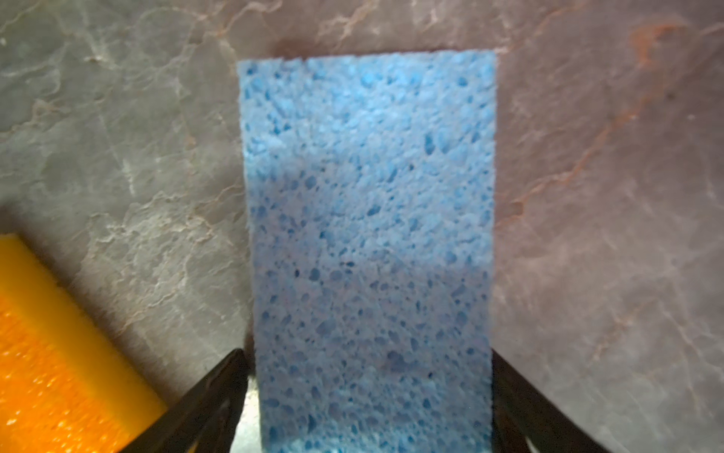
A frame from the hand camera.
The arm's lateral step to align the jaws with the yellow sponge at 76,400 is 92 millimeters left.
